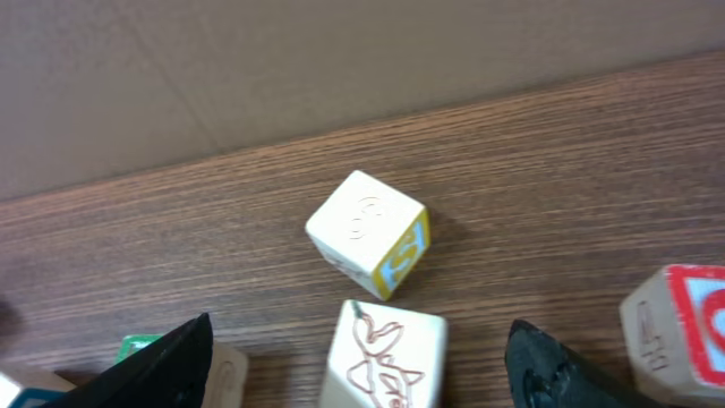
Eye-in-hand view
you're the gripper. is the oval-marked cube located at column 673, row 309 less than 4 centimetres from your fingertips? (Y/N) Answer: N.
What vertical offset, in the gripper frame, lies between the red fish drawing located at column 381, row 379 and the gripper's approach axis? Reply in plain English. Answer: It's 1.3 centimetres down.
What's the sideways correction so the jaws line up with the red fish drawing located at column 381, row 379? Reply in plain English. Answer: Maybe 0.6 centimetres right.
